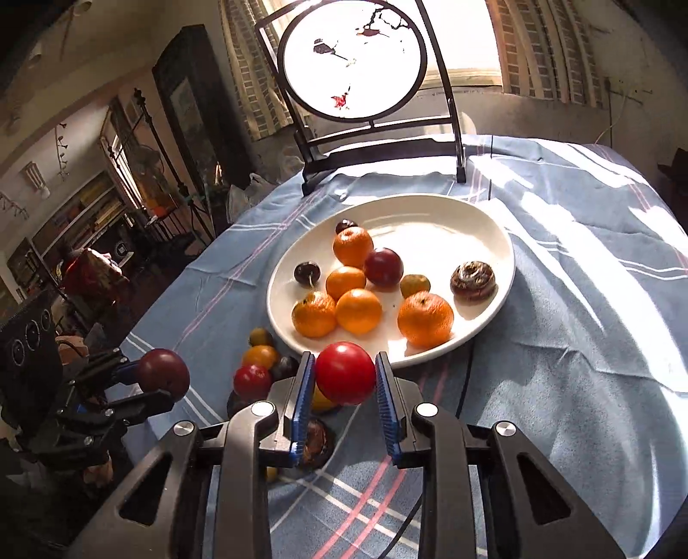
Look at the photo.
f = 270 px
Prompt: Determine whether the plate at [508, 257] is located at a distance greater than 100 mm from the camera. (Y/N)
Response: Y.

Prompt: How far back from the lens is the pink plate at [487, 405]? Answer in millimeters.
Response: This photo doesn't show any pink plate.

Prompt: Is a red tomato in the frame? (Y/N)
Response: Y.

Prompt: How far away from the viewer does the spot at pixel [352, 309] sit? Answer in millimeters.
Response: 217 mm.

Prompt: Does the spot at pixel [270, 313] appear closer to the camera than the spot at pixel [158, 254] in this picture? (Y/N)
Response: Y.

